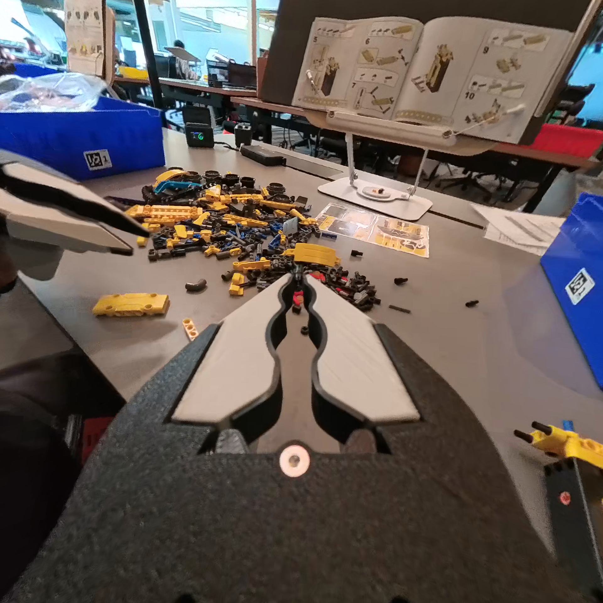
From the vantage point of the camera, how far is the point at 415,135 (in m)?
0.396

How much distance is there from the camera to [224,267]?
0.304 meters

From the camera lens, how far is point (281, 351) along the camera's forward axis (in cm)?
21.9

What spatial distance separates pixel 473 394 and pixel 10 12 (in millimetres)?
6904

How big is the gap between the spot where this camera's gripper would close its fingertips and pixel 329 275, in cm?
15.7

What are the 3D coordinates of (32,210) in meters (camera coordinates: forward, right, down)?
(0.166, -0.177, -0.059)

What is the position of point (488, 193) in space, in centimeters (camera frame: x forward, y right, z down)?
(326.3, 241.6, -138.7)

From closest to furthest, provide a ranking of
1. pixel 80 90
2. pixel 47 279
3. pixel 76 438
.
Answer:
pixel 47 279 < pixel 76 438 < pixel 80 90

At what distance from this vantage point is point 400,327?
25.7 cm

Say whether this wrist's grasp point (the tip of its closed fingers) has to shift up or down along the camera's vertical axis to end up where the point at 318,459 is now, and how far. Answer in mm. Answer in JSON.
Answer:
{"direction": "down", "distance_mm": 47}

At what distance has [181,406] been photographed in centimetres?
6.7

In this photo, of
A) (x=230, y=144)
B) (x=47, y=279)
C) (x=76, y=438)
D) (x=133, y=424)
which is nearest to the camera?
(x=133, y=424)

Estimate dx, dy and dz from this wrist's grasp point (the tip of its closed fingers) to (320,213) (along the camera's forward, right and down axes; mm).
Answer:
(311, 35, -148)

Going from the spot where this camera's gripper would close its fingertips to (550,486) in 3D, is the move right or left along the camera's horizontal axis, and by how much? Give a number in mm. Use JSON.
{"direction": "right", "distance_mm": 150}

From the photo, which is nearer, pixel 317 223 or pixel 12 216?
pixel 12 216

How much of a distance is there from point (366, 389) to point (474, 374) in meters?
0.204

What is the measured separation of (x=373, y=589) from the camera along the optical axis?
0.123ft

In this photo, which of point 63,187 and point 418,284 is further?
point 418,284

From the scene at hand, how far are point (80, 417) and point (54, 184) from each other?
25.9cm

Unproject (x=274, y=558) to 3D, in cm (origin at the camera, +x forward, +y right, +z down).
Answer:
(4.0, -0.4, 4.1)

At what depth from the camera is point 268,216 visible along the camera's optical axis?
40.9 cm

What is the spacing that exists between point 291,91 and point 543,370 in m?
0.563

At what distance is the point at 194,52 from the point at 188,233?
6972 mm

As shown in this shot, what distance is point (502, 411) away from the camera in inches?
7.79

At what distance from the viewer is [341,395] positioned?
7.0 centimetres

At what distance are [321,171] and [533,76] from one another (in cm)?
43.2

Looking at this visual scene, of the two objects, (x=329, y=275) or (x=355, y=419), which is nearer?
(x=355, y=419)
